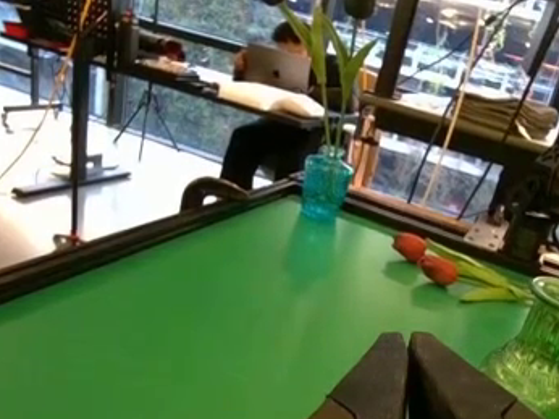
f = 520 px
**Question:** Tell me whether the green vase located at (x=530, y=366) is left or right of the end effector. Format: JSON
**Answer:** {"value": "right"}

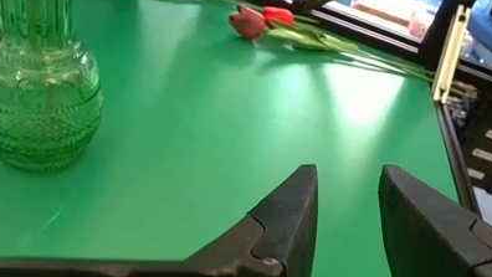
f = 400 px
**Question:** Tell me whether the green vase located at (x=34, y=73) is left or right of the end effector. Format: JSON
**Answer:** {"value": "left"}

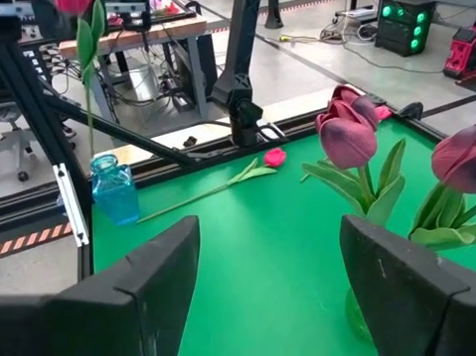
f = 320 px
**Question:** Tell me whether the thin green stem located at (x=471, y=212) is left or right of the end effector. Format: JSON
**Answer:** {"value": "right"}

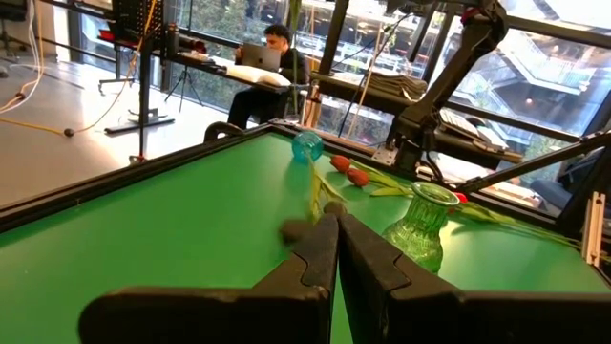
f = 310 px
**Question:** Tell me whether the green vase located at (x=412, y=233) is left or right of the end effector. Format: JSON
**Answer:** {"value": "right"}

